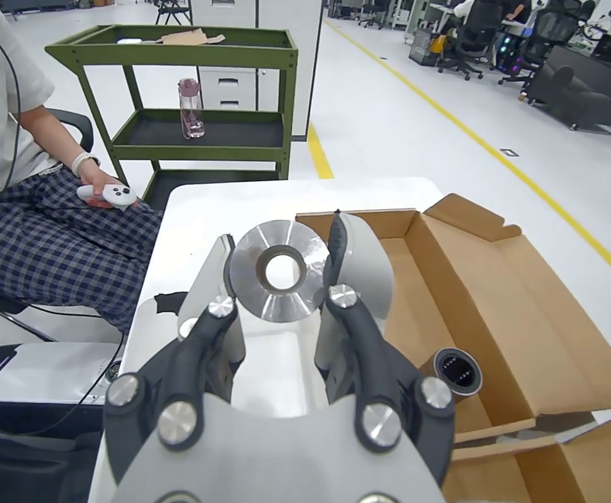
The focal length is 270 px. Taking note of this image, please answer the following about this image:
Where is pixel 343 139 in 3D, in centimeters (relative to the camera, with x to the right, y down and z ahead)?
(26.6, -83.2, 201.4)

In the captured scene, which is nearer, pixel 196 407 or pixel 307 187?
pixel 196 407

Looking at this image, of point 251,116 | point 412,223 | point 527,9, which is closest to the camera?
point 412,223

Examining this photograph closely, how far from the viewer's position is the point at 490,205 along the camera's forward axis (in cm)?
165.9

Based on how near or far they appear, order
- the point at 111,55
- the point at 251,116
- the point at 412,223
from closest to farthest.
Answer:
the point at 412,223 → the point at 111,55 → the point at 251,116

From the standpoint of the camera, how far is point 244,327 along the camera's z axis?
37.6 cm

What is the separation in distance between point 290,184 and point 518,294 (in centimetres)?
46.9

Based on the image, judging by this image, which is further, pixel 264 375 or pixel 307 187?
pixel 307 187

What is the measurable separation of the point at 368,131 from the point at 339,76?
136.5 cm

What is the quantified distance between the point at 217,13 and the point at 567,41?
414.1cm

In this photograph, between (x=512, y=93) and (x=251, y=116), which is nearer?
(x=251, y=116)

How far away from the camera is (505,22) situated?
3.219 m

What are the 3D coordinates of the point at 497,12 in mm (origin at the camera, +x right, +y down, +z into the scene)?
(2397, -2962, 3094)

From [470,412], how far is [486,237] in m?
0.333

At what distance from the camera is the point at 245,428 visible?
0.059 meters

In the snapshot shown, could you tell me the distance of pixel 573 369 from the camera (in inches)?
15.03

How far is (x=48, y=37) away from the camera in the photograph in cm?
268.4

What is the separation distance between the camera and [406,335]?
39.2 centimetres

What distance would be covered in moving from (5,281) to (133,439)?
0.677 m

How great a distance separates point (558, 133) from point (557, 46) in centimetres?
103.3

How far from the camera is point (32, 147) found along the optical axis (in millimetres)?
532

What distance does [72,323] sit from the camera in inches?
31.20

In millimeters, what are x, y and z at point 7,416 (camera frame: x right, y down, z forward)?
(-589, 331, 474)
